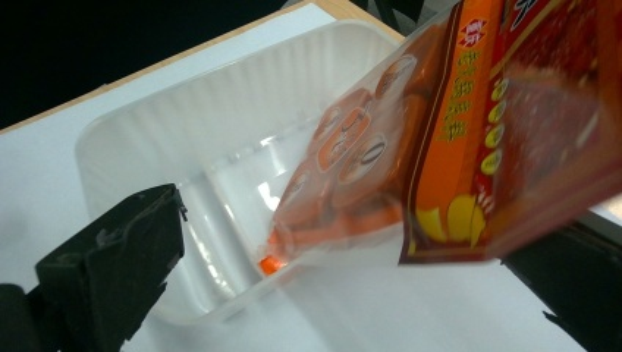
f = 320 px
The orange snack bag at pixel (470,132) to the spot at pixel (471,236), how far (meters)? Approximately 0.044 m.
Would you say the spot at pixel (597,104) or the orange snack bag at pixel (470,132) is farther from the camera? I think the orange snack bag at pixel (470,132).
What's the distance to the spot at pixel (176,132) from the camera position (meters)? Approximately 0.248 m.
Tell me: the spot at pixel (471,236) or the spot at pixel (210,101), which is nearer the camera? The spot at pixel (471,236), by the look of it.
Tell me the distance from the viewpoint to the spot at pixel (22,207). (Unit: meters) 0.283 m, roughly.
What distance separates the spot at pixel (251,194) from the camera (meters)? Estimated at 0.280 m.
